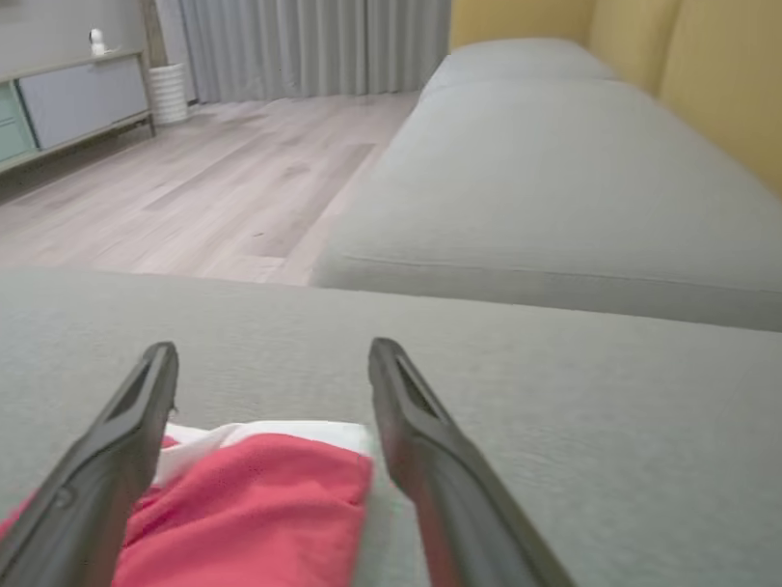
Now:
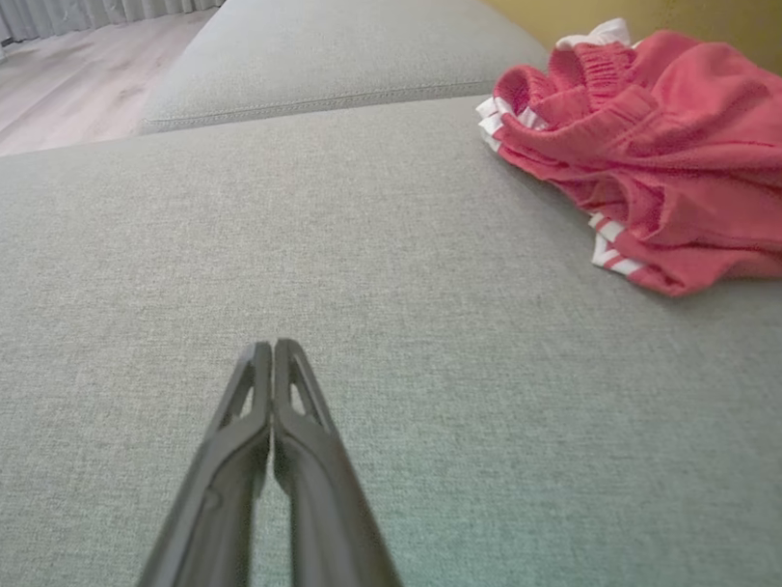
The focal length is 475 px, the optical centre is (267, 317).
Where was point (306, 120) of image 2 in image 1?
[554, 340]
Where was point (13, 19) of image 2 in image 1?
[202, 82]
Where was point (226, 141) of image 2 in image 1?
[456, 355]
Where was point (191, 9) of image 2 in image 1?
[364, 91]
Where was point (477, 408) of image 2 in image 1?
out of view
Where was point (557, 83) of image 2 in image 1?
out of view
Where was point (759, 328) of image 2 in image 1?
out of view
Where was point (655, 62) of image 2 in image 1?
out of view
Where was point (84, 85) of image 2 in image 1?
[254, 155]
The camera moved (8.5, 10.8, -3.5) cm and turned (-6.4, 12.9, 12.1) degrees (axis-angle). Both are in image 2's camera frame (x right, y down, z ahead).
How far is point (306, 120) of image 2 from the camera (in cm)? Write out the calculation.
In image 1: (554, 340)
Lens distortion: small
With the camera's turn undone = (554, 340) rotated by (6.4, -12.9, -12.1) degrees = (419, 243)
Parallax in y = 243 - 120 = 123 px
Pixels from centre = 243 - 317 = -74 px
Depth = (focal length * move down - pixels from centre * move ahead) / parallax = (475 * 10.8 - (-74) * (-3.5)) / 123 = (5130 - 259) / 123 = 4871 / 123 = 39.6 cm
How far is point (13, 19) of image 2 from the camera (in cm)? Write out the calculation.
In image 1: (202, 82)
Lens distortion: small
With the camera's turn undone = (202, 82) rotated by (6.4, -12.9, -12.1) degrees = (17, 25)
Parallax in y = 25 - 19 = 6 px, too small to triangulate
Depth by eye ~ 334.8 cm
